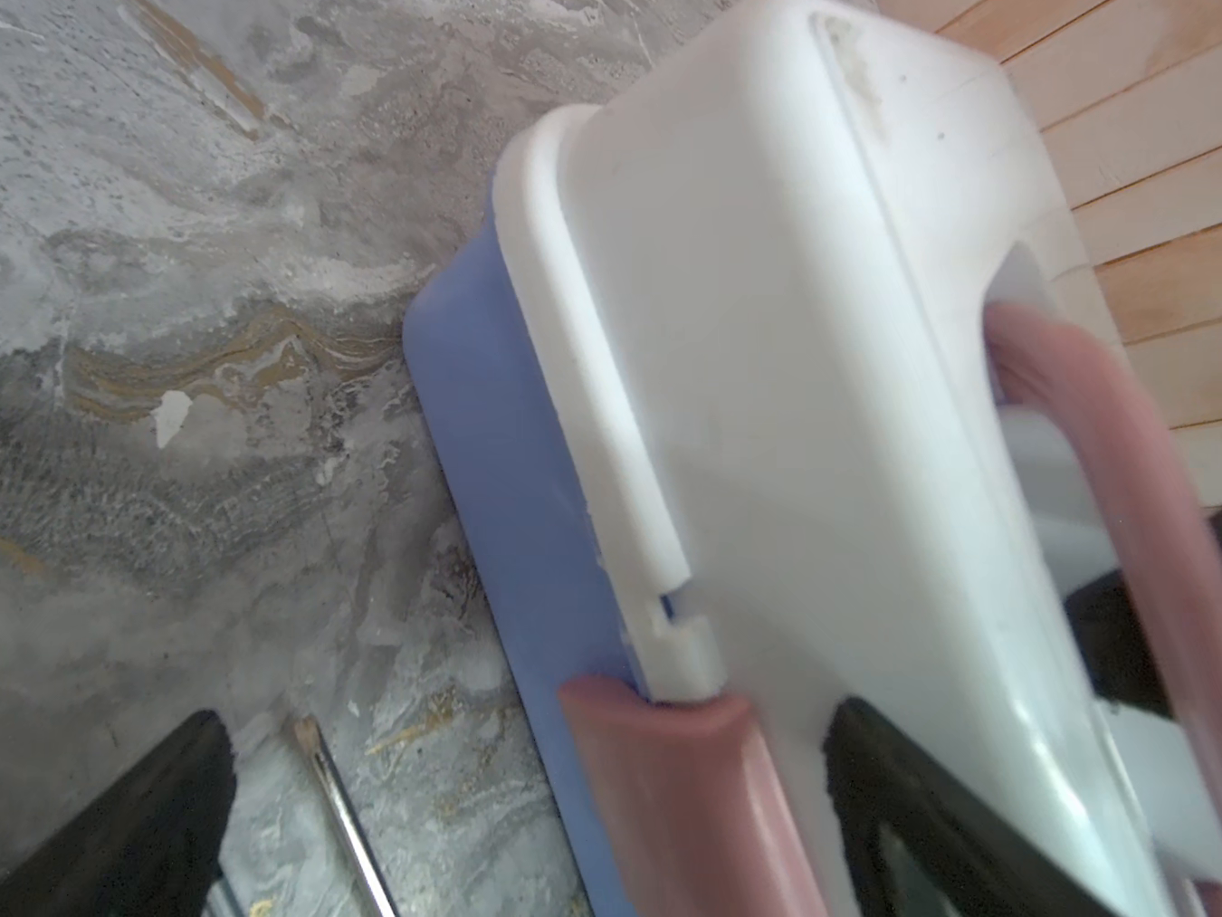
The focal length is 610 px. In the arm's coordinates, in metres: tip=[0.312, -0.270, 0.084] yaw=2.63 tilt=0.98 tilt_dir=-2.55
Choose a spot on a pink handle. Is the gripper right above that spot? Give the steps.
Pink handle: pixel (1061, 376)
Where the gripper would land: (354, 707)
Gap right in the picture ≈ 0.067 m
Gap up in the picture ≈ 0.052 m
Picture right, in the arm's axes = (cos(yaw), sin(yaw)) = (cos(2.63), sin(2.63)) = (-0.872, 0.490)
Picture up, in the arm's axes = (-sin(yaw), cos(yaw)) = (-0.490, -0.872)
Move = gap right × picture right + gap up × picture up = 0.067 × (-0.872, 0.490) + 0.052 × (-0.490, -0.872) = (-0.084, -0.013) m
New position = tip + move = (0.312, -0.270) + (-0.084, -0.013) = (0.228, -0.283) m
Distance to move = √((-0.084)² + (-0.013)²) = 0.085 m
Lined up (within 0.02 m)? 0.085 ≥ 0.02, so no
